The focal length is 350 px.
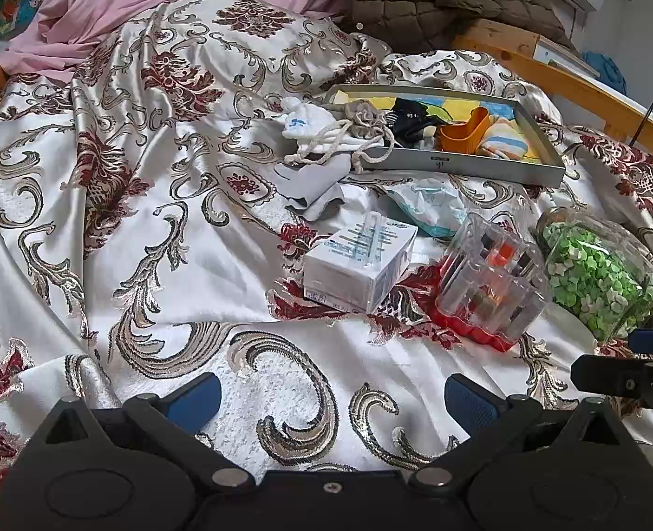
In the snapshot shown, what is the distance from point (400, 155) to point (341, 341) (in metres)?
0.28

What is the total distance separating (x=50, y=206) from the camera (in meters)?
0.20

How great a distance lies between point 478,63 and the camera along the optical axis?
587 millimetres

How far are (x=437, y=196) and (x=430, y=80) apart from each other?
46.3cm

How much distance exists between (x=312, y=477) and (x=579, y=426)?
0.07m

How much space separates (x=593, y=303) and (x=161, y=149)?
452mm

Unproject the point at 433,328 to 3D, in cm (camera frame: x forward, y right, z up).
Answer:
(22.9, 7.4, -4.2)

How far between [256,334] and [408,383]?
81 mm

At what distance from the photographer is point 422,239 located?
31.0 cm

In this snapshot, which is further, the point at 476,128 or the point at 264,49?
the point at 264,49

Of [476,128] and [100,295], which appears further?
[476,128]

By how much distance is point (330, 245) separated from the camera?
9.50 inches

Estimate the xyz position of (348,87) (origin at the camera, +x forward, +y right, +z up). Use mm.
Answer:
(559, 37, 316)

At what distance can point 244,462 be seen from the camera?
0.420 feet

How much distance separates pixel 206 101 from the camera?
47.7 centimetres

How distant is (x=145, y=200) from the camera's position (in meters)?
0.28

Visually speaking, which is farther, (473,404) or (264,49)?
(264,49)

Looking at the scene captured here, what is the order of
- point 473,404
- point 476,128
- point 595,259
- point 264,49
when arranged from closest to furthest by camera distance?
point 473,404 → point 595,259 → point 476,128 → point 264,49

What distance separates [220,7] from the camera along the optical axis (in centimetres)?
55.6

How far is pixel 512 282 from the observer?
0.20 meters

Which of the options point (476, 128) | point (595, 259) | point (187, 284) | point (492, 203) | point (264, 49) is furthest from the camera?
point (264, 49)

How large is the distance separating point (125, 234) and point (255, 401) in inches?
6.76

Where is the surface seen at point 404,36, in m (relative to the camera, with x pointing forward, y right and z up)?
(0.712, 0.187, 0.569)
